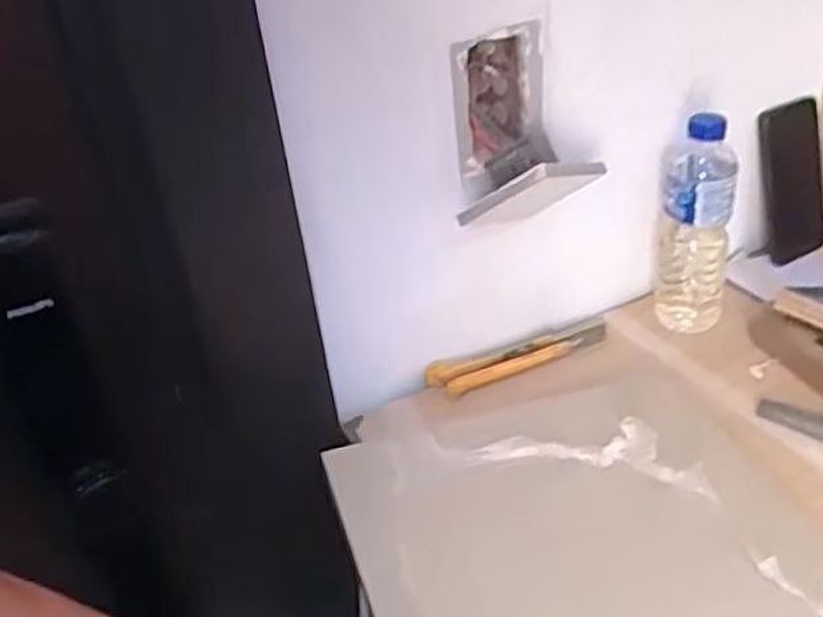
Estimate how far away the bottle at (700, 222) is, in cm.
80.2
